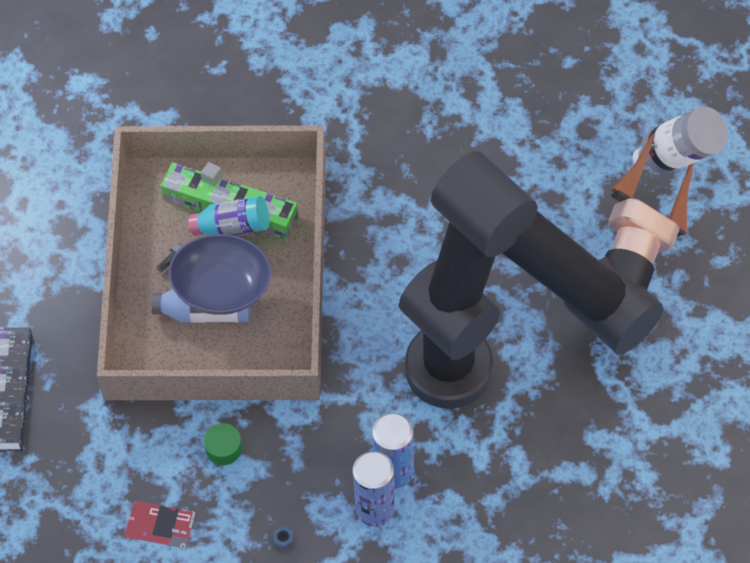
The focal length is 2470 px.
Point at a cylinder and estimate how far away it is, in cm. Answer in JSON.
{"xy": [223, 444], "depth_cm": 335.0}
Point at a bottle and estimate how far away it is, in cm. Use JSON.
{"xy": [231, 218], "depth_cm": 346.5}
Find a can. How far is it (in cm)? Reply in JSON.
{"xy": [395, 445], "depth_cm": 322.8}
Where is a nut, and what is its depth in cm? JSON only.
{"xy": [280, 532], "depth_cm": 330.8}
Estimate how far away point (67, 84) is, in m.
3.67
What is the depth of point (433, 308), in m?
3.23
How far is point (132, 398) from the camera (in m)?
3.41
